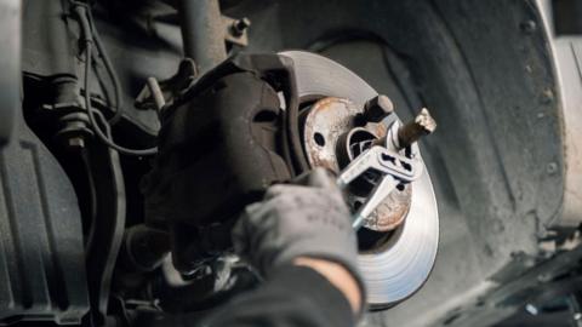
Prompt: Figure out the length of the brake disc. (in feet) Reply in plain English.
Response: around 0.9 ft

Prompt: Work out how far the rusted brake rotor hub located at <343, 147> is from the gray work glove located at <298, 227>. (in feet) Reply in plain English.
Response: Approximately 0.9 ft.

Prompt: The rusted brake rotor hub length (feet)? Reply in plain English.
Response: About 0.5 ft, I think.

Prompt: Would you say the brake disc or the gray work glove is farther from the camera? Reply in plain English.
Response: Farther: the brake disc

